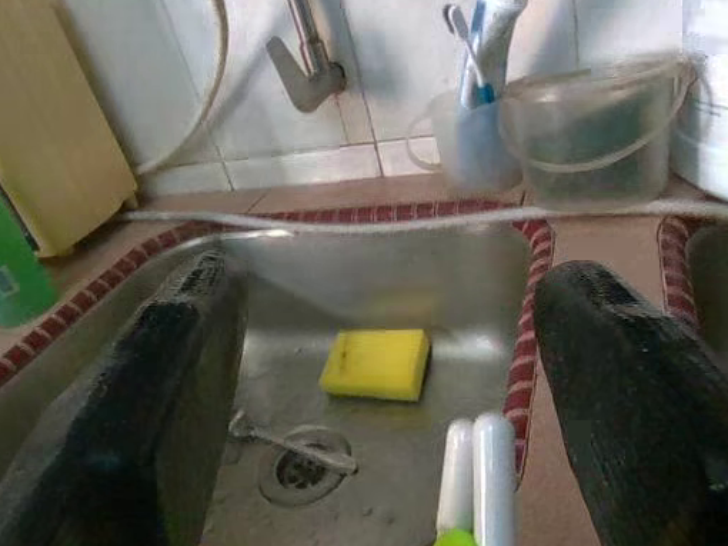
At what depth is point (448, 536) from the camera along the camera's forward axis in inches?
4.36

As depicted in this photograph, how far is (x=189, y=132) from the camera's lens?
2.056ft

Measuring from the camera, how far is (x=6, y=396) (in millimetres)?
451

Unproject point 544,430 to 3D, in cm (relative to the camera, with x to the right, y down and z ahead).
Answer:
(8.5, 7.4, 27.6)

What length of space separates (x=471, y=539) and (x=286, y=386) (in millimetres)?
508

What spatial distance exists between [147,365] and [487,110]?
427mm

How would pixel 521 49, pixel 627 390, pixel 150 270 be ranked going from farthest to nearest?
pixel 150 270 > pixel 521 49 > pixel 627 390

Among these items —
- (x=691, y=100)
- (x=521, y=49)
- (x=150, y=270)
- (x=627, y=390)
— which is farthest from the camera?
(x=150, y=270)

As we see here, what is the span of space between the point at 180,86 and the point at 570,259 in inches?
17.70

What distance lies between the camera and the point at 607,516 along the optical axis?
0.258 ft

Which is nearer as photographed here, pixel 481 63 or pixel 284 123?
pixel 481 63

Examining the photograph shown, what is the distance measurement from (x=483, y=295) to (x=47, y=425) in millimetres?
459

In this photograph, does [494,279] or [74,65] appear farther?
[74,65]

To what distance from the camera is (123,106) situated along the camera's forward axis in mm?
653

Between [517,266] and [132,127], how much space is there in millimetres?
480

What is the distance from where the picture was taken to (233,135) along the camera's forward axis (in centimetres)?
62.5

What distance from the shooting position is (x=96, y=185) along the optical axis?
62.1 centimetres

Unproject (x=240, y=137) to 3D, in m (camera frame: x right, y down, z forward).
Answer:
(-0.136, -0.148, 0.624)

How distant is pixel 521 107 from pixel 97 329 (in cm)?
41.8

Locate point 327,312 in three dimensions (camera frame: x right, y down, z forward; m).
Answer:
(-0.038, 0.040, 0.595)

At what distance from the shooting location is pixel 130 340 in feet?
0.227

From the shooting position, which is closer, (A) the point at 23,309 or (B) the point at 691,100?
(B) the point at 691,100

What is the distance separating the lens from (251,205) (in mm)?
618
